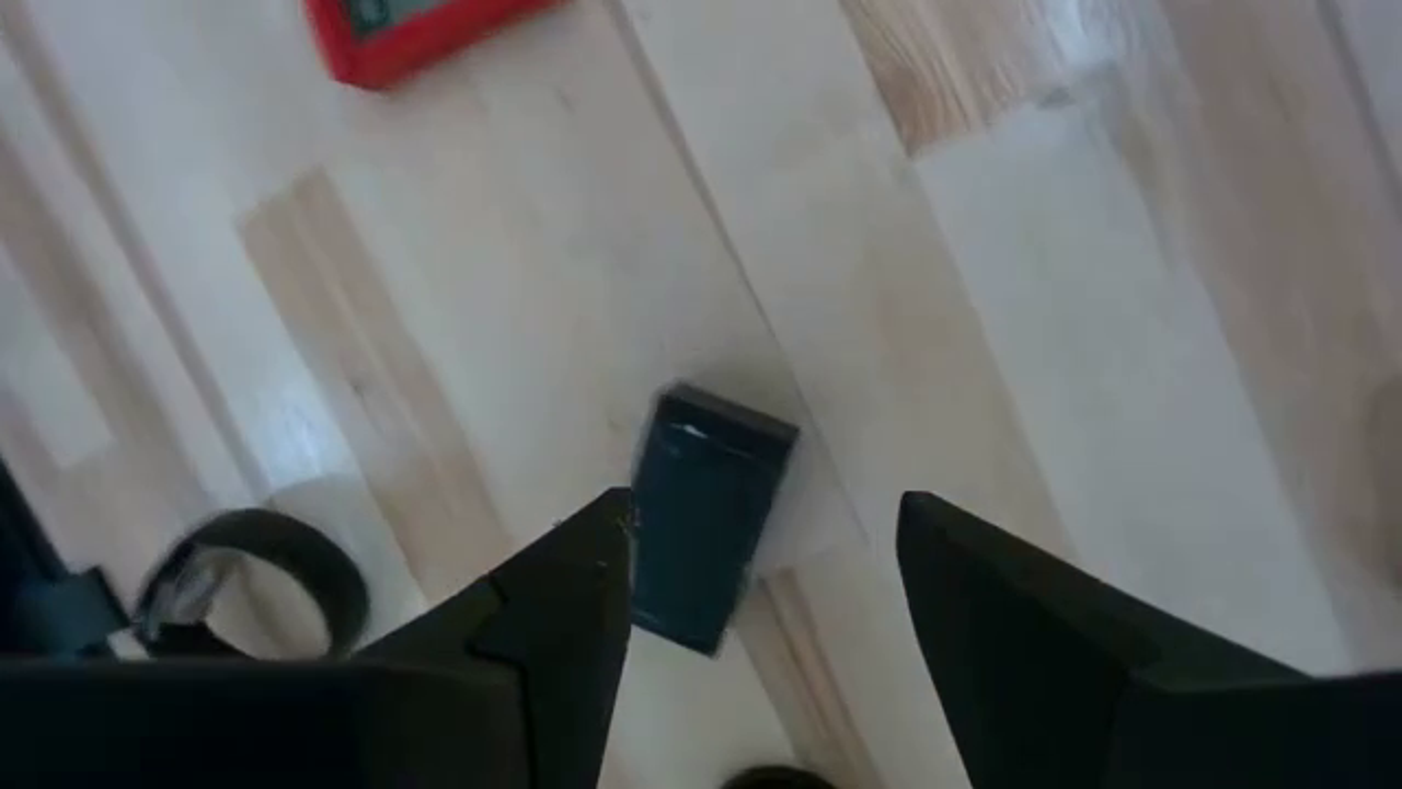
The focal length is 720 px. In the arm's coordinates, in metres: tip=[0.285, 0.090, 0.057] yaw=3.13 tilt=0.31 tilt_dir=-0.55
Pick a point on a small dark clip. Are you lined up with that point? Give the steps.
Small dark clip: pixel (706, 520)
Spot straight below the gripper: (822, 420)
Offset right in the picture ≈ -0.025 m
Offset up in the picture ≈ -0.022 m
Picture right, in the arm's axes = (cos(yaw), sin(yaw)) = (cos(3.13), sin(3.13)) = (-1.000, 0.012)
Picture up, in the arm's axes = (-sin(yaw), cos(yaw)) = (-0.012, -1.000)
Move = offset right × picture right + offset up × picture up = -0.025 × (-1.000, 0.012) + (-0.022) × (-0.012, -1.000) = (0.025, 0.022) m
New position = tip + move = (0.285, 0.090) + (0.025, 0.022) = (0.310, 0.112) m
Length of the move = √(0.025² + 0.022²) = 0.033 m
Lined up (within 0.02 m)? 0.033 ≥ 0.02, so no
